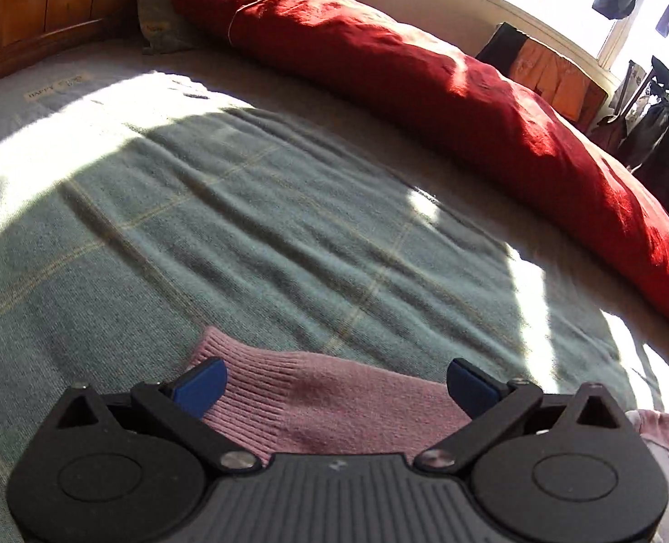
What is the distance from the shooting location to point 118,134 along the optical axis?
0.900ft

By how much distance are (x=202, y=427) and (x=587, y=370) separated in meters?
0.353

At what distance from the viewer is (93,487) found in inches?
1.58

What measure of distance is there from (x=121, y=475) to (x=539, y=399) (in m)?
0.104

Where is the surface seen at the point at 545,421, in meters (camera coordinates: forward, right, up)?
(0.079, 0.063, -0.044)

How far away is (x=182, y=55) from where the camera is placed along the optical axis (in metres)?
0.512

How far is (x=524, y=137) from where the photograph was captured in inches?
16.49

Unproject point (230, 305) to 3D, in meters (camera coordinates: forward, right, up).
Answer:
(0.193, -0.061, -0.020)

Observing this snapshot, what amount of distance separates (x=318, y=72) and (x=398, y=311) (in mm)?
441

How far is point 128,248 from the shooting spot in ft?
0.628

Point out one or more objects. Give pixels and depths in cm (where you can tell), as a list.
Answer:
- wooden headboard (32, 9)
- pink ribbed cuff (295, 396): 16.4 cm
- rolled red duvet (432, 87): 43.6 cm
- grey-green checked blanket (250, 200): 26.5 cm

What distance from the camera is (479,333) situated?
25.0cm

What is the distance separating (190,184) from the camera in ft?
0.840

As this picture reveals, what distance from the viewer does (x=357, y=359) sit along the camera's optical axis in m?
0.197

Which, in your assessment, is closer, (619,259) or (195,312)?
(195,312)

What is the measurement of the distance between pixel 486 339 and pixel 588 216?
1.151ft

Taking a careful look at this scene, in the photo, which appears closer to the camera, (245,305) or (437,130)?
(245,305)

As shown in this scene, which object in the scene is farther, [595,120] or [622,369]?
[595,120]
